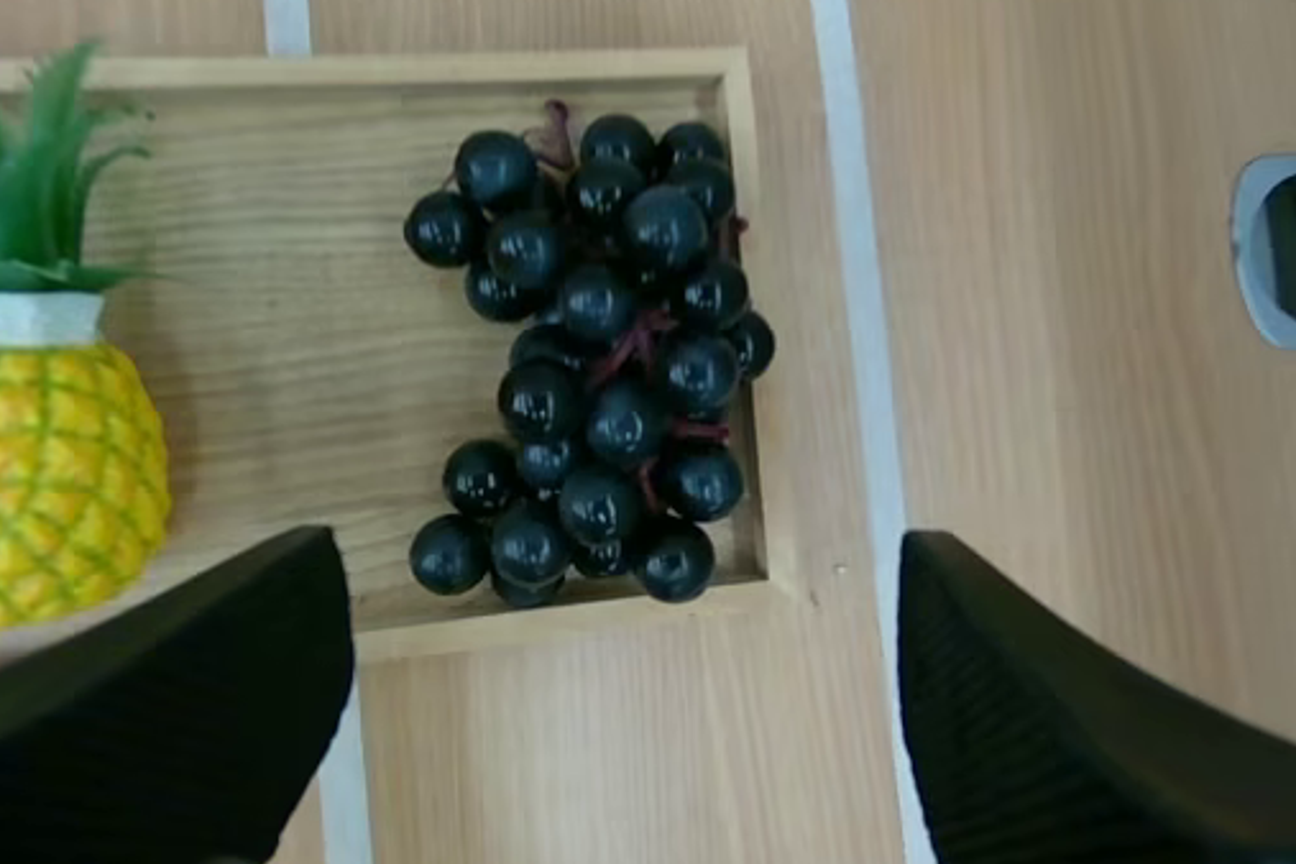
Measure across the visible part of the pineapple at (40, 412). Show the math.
True size ~ 12.1 cm
Opposite edges: (40, 65), (40, 619)
Size in the image = 619 - 65 = 554 px
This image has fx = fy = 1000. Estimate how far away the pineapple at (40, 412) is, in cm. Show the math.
Distance = focal length * true size / size in the image = 1000 * 12.1 / 554 = 21.8 cm
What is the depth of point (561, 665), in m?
0.285
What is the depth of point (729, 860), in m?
0.290
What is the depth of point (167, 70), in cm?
25.6
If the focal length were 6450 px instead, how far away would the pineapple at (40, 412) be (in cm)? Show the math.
Distance = focal length * true size / size in the image = 6450 * 12.1 / 554 = 140.9 cm
